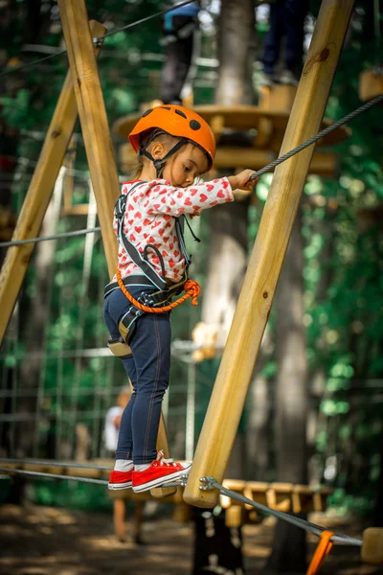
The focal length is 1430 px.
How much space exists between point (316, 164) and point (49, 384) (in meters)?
15.0

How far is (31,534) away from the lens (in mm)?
17538

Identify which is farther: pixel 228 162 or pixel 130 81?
pixel 130 81

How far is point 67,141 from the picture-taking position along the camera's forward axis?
6.85 metres

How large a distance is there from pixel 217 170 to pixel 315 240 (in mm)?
16953

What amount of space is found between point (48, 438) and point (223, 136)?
637 inches

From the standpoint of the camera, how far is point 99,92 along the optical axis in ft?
20.2

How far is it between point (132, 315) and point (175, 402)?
26.2 meters

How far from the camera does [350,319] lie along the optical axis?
2099 cm

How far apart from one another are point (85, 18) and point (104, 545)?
452 inches

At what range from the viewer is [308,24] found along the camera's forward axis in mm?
16245

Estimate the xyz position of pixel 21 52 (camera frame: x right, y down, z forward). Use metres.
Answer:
(-1.94, -2.69, 16.37)

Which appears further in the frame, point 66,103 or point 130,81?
point 130,81

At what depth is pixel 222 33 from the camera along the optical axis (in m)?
12.4

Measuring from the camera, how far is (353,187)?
1064 inches

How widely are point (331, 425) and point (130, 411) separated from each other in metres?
19.4

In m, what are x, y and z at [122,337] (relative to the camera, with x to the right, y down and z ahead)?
(-0.25, 0.18, 5.14)

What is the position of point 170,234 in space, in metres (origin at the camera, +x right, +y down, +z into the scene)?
(-0.07, -0.19, 5.00)

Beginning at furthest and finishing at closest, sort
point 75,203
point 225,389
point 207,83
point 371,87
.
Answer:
point 75,203 > point 207,83 > point 371,87 > point 225,389

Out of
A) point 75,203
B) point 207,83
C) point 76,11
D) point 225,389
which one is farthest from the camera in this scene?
point 75,203

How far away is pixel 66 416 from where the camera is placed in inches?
1096

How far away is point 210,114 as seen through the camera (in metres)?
9.92

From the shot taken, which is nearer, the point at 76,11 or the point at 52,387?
the point at 76,11
